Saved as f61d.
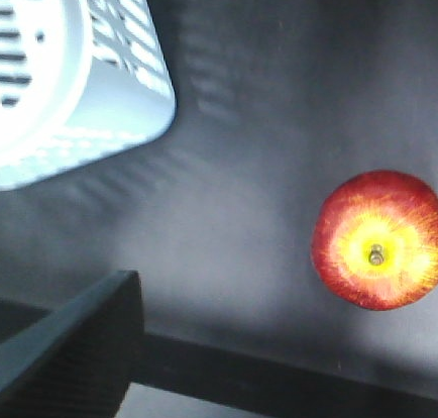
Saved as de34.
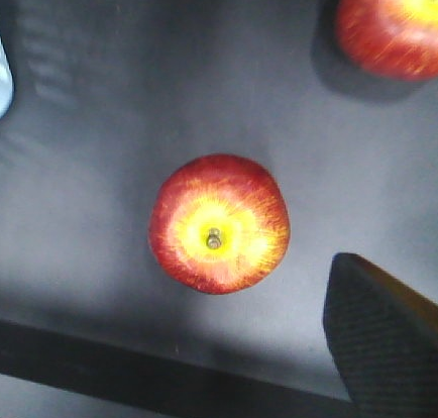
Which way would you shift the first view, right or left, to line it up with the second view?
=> left
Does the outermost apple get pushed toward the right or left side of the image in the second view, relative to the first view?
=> left
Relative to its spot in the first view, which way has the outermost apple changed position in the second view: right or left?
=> left
